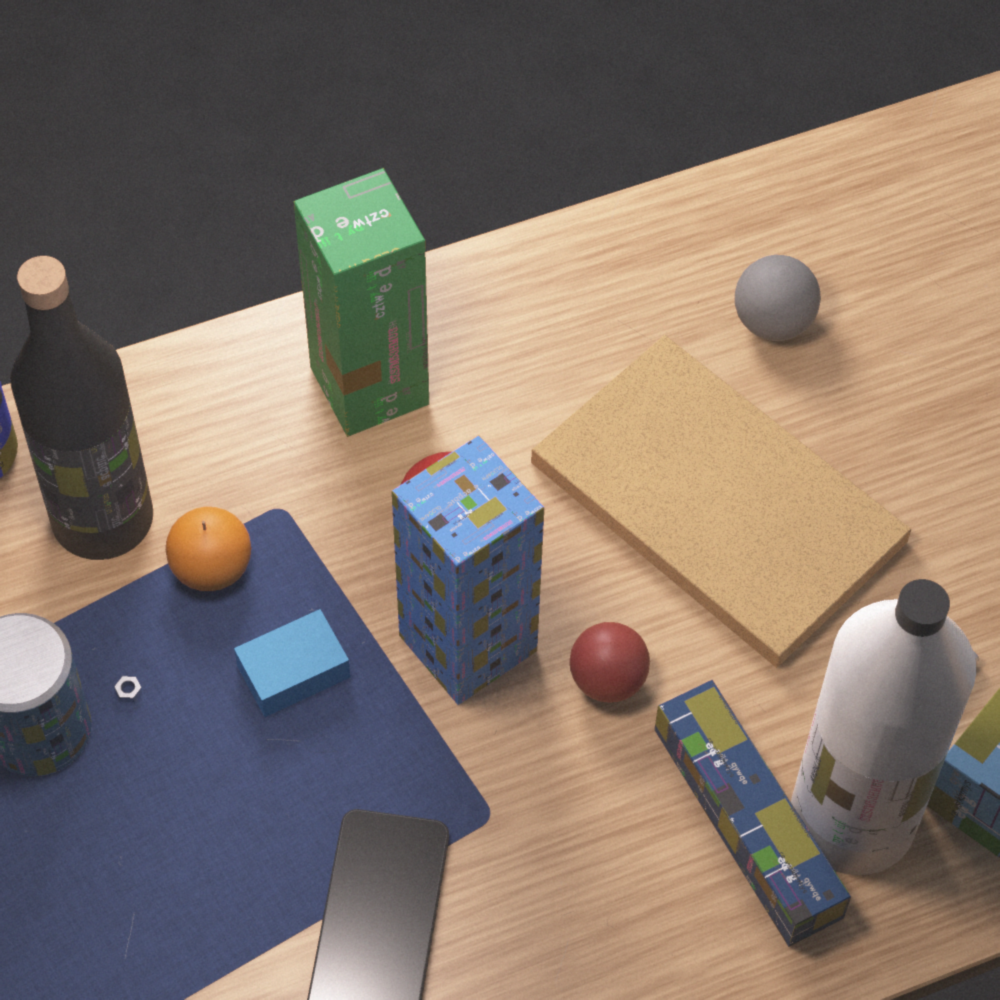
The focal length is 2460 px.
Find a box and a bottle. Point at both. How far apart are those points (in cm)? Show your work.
Box: at (364, 300), depth ~ 172.3 cm
Bottle: at (883, 727), depth ~ 148.9 cm
Gap in the image plane ~ 42.8 cm
Depth gap = 172.3 - 148.9 = 23.4 cm
Total distance = sqrt(gap in the image plane**2 + depth gap**2) = sqrt(42.8**2 + 23.4**2) = 48.8 cm
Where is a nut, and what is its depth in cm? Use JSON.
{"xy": [125, 683], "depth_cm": 174.6}
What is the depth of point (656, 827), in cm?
170.0
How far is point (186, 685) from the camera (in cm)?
175.1
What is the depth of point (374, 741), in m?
1.730
